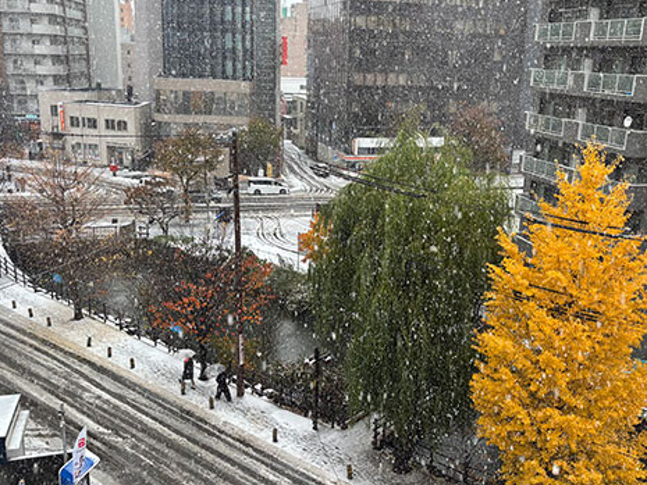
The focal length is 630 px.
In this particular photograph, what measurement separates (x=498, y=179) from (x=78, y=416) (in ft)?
50.8

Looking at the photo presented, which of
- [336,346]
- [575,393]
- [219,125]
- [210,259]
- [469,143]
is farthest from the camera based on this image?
[219,125]

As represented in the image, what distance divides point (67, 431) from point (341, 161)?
4604cm

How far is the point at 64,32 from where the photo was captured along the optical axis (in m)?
70.1

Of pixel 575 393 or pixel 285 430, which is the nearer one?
pixel 575 393

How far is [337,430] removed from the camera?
66.3ft

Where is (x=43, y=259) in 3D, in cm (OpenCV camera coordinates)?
(-1487, 87, 3401)

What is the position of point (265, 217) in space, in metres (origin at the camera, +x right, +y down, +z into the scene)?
(-4.22, -1.83, 45.64)

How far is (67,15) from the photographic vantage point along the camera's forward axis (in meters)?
72.6

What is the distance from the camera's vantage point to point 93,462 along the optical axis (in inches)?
602

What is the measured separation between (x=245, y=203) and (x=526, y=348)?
120 ft

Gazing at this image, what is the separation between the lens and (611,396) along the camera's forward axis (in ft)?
45.6

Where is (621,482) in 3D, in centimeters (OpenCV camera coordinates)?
(674, 544, 1415)

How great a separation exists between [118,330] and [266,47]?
151 ft

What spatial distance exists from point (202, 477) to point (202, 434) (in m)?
2.12

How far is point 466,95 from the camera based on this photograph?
62521 mm

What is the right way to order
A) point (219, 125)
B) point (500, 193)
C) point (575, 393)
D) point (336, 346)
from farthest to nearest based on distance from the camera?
point (219, 125) > point (336, 346) > point (500, 193) > point (575, 393)

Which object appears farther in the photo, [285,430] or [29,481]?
[285,430]

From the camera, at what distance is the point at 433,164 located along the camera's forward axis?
1842cm

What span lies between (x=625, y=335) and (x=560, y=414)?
2.37 metres

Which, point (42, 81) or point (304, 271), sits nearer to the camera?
point (304, 271)

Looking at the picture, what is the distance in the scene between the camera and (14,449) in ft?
52.5

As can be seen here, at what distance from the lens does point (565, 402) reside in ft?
46.5
